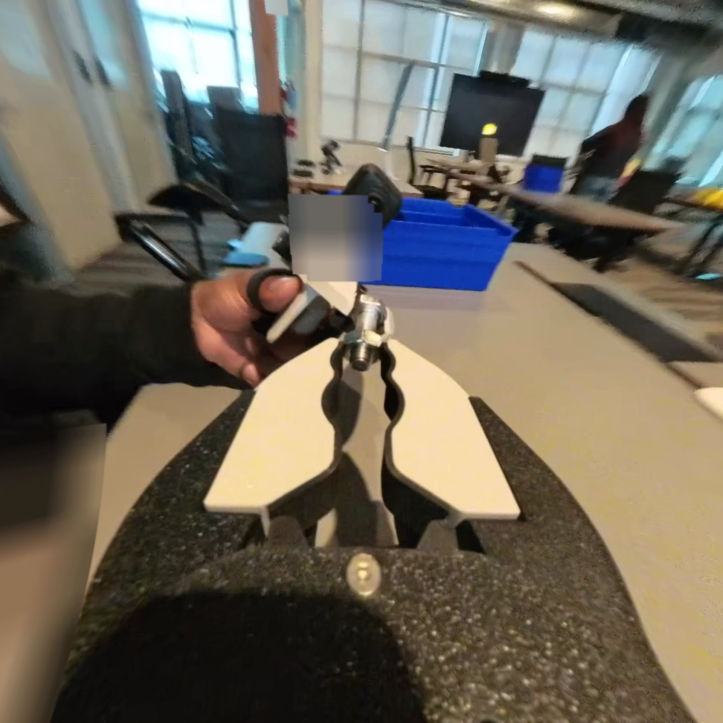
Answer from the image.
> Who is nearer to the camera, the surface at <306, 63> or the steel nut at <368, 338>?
The steel nut at <368, 338> is closest.
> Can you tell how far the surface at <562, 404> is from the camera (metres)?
Roughly 0.303 metres.
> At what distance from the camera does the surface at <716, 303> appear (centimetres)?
Its depth is about 301.5 centimetres.
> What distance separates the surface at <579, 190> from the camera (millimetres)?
3316 millimetres or so.
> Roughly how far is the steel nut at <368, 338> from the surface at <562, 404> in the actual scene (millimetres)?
About 268 millimetres.
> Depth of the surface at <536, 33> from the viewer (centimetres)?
485.0 centimetres, roughly.
